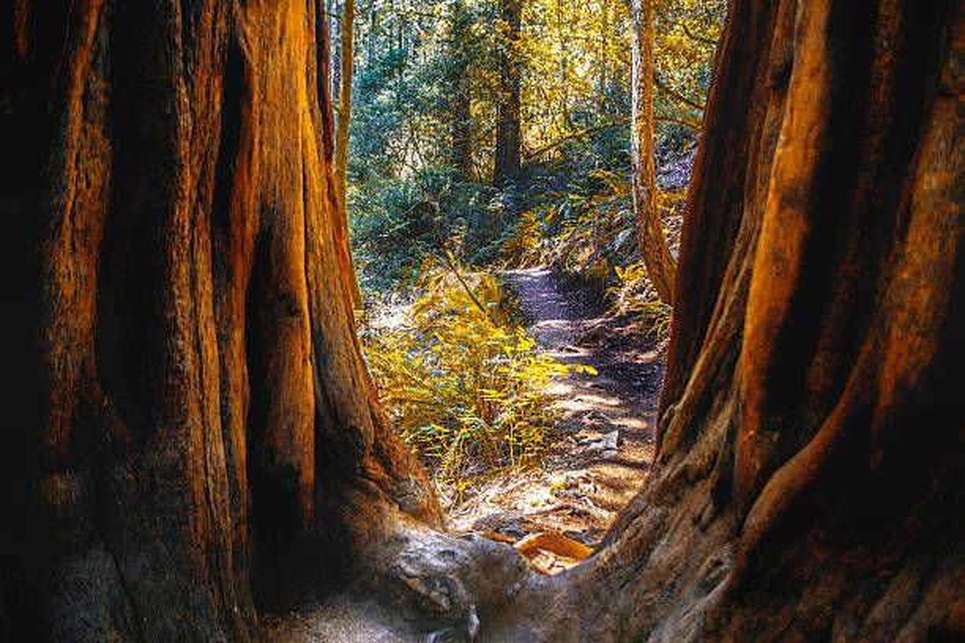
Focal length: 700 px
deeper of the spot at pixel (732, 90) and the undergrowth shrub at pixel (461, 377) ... undergrowth shrub at pixel (461, 377)
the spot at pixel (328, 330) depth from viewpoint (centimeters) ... 175.4
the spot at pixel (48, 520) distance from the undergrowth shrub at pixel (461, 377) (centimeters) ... 233.2
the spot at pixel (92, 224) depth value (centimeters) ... 134.1
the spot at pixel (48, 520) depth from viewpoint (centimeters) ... 129.0
